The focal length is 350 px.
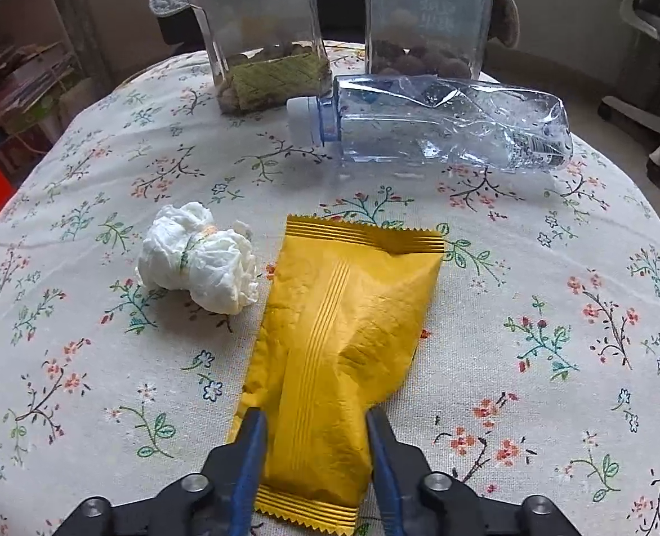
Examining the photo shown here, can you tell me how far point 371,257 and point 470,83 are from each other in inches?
5.43

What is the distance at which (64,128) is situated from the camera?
0.812 m

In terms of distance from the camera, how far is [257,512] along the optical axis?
0.101 m

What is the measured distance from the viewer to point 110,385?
0.131m

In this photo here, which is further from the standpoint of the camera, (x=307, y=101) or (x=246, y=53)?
(x=246, y=53)

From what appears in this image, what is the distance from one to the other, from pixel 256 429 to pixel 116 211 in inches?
7.16

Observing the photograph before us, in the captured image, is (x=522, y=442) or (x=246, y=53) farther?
(x=246, y=53)

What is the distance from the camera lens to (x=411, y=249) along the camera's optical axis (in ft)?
0.471

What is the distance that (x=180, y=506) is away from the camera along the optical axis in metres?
0.059

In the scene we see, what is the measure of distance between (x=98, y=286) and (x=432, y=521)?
192 mm

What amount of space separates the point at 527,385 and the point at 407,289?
0.068 metres

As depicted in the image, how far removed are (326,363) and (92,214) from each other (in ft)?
0.666

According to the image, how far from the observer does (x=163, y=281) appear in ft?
0.458

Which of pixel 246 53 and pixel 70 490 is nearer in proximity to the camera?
pixel 70 490

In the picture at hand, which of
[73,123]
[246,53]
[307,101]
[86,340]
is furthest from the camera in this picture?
[73,123]

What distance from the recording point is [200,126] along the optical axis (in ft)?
0.810

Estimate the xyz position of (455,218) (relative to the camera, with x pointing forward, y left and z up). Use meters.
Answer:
(0.178, -0.068, 0.029)

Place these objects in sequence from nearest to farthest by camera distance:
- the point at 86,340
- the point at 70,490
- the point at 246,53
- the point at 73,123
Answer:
the point at 70,490, the point at 86,340, the point at 246,53, the point at 73,123

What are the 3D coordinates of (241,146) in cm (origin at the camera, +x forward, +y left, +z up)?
(22.5, 5.9, 8.6)

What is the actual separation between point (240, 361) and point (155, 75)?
1.169ft

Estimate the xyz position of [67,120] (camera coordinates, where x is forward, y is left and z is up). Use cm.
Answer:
(80.0, 80.7, 51.8)

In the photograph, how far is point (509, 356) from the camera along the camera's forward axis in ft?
0.434

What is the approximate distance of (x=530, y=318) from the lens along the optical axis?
0.468ft
